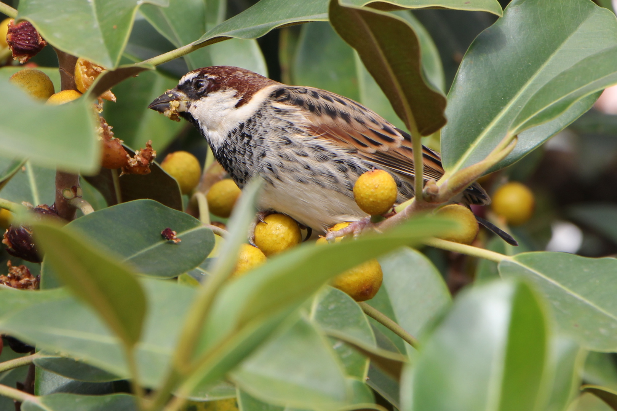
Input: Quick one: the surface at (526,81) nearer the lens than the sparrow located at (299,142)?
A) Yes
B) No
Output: A) Yes
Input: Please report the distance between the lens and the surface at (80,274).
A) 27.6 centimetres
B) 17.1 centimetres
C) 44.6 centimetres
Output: B) 17.1 centimetres
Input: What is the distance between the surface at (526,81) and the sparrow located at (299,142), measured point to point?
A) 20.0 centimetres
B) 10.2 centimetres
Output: B) 10.2 centimetres
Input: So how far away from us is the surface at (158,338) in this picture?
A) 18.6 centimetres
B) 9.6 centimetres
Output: A) 18.6 centimetres
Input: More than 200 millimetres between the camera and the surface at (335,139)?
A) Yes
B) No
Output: A) Yes
